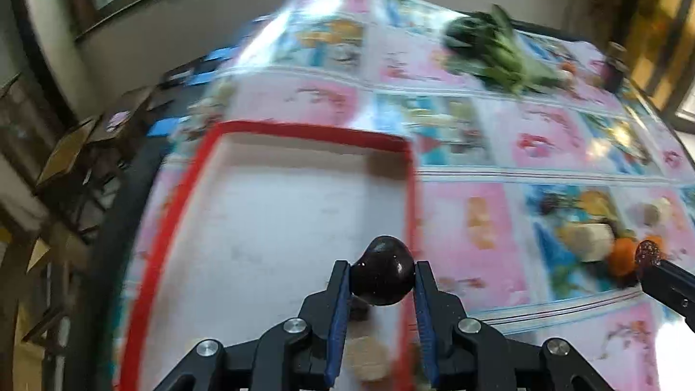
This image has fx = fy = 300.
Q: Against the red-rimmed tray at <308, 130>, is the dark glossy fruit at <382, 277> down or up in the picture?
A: down
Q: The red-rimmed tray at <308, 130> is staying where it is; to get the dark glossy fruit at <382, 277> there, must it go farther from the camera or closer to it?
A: farther
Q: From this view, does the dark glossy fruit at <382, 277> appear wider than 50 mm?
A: no
